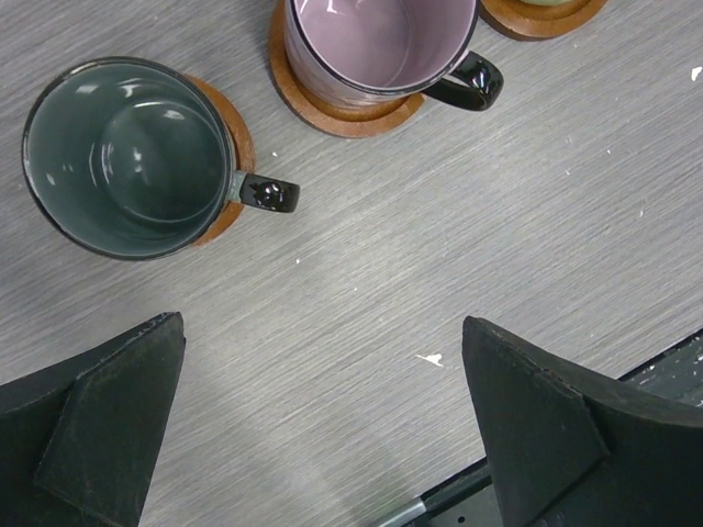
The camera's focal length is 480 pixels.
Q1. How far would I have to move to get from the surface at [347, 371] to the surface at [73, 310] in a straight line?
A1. 0.194 meters

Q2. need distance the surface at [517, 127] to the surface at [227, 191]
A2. 0.219 meters

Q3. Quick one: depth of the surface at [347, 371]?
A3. 0.350 meters

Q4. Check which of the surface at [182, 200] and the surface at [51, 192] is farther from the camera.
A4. the surface at [182, 200]

